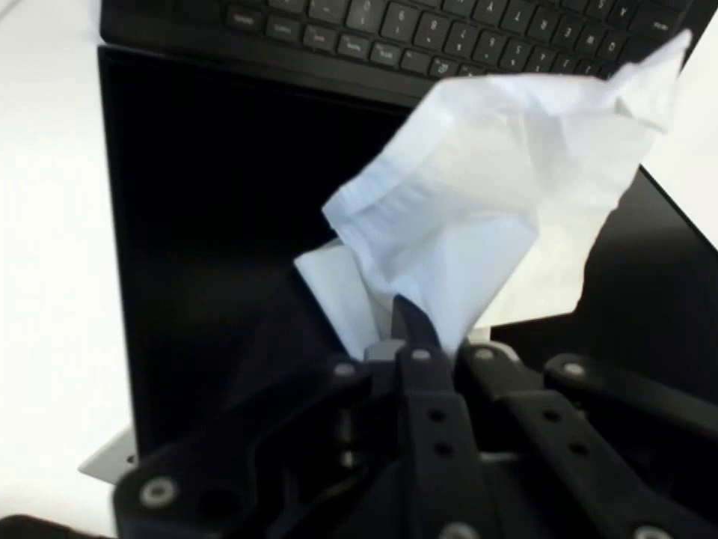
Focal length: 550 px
The camera is separated from pixel 411,308 by 0.157 m.
The direct distance between pixel 4,174 and the crumpled white paper towel near 487,180 works out to 0.201 m.
The 3D distance between pixel 544,215 and pixel 411,308 comes to 0.047 m.
The distance from the camera to the crumpled white paper towel near 487,180 is 0.158 m.
Of the two, pixel 365,220 and pixel 659,178, the one nearest the camera is pixel 365,220.
The range from the camera to pixel 4,174 is 0.226 m.
Measured from the camera, pixel 129,431 sits behind pixel 544,215 by 0.175 m.
Going straight from pixel 339,263 to pixel 659,178 covers 0.352 m.
